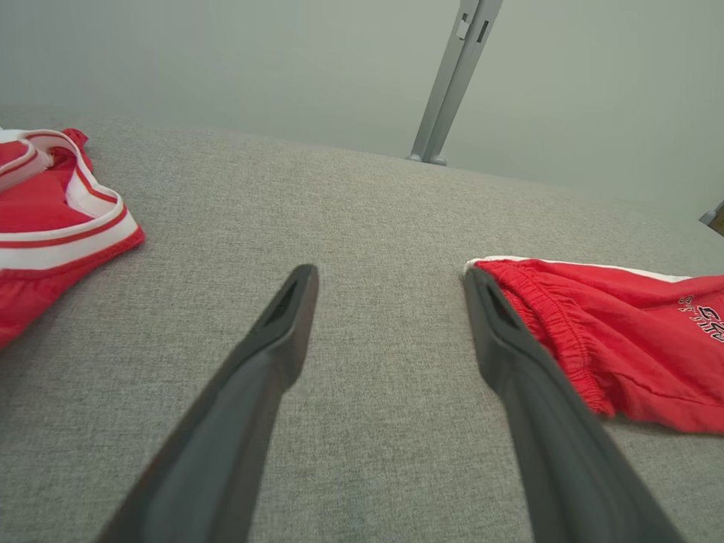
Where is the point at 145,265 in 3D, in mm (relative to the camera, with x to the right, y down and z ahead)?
(-117, -4, 204)

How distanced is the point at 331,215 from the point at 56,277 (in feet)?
0.54

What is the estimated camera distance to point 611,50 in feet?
1.97

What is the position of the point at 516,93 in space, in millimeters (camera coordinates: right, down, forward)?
(278, -320, 638)

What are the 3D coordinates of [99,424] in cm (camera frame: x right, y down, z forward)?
(-10.3, 6.1, 14.8)

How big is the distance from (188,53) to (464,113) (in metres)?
0.45

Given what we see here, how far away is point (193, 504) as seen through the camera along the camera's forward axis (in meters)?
0.06

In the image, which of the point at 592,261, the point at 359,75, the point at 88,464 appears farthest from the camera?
the point at 359,75

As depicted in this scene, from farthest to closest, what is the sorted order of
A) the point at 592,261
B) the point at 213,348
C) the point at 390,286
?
the point at 592,261, the point at 390,286, the point at 213,348

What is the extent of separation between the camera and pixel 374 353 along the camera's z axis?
0.20 metres

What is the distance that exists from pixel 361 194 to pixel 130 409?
0.719 feet

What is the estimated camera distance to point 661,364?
8.71 inches

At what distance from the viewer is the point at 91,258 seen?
0.18 meters

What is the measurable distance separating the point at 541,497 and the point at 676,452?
218 millimetres

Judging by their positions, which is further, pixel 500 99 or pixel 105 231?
pixel 500 99

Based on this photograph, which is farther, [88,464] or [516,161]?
[516,161]

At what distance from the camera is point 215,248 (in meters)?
0.22

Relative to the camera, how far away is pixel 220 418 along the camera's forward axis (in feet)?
0.22

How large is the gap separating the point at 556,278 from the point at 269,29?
51.0cm

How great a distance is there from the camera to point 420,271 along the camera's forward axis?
25.3cm

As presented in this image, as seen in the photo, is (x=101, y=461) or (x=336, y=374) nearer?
(x=101, y=461)

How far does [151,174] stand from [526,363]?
0.894 feet

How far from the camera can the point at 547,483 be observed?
2.43 inches
